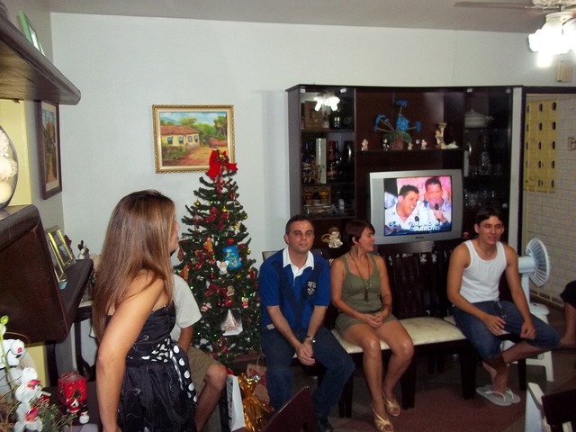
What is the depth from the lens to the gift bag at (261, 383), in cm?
347.2
